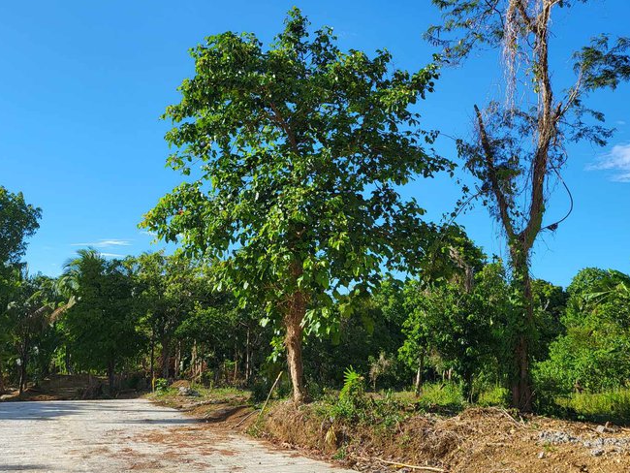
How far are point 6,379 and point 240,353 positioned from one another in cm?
2342

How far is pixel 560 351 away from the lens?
25.4 m

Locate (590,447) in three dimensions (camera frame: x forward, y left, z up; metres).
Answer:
(6.62, -3.30, -2.52)

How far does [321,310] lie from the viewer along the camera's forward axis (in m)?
9.73

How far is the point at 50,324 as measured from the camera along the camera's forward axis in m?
34.9

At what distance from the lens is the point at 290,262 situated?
10198 millimetres

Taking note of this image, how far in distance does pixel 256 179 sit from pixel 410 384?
2591 cm

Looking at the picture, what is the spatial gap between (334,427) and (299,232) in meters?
3.54

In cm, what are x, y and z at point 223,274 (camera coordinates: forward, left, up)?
(1103, 184, -77)

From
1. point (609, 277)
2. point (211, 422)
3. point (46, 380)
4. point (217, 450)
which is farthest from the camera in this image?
point (46, 380)

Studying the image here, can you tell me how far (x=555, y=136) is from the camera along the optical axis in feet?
39.4

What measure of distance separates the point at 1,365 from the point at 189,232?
122 feet

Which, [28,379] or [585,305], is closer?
[585,305]

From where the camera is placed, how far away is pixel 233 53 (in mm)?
11028

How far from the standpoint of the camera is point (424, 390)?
23276 mm

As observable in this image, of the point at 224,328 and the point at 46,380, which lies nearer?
the point at 224,328

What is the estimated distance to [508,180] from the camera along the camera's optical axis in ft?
39.2

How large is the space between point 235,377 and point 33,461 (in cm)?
2649

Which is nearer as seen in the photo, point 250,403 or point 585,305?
point 250,403

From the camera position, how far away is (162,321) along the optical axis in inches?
1223

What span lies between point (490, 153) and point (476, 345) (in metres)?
6.08

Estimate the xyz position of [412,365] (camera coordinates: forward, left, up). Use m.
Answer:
(20.88, -3.69, -4.91)

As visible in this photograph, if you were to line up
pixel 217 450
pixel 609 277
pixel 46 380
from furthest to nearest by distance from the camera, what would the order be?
pixel 46 380 > pixel 609 277 > pixel 217 450
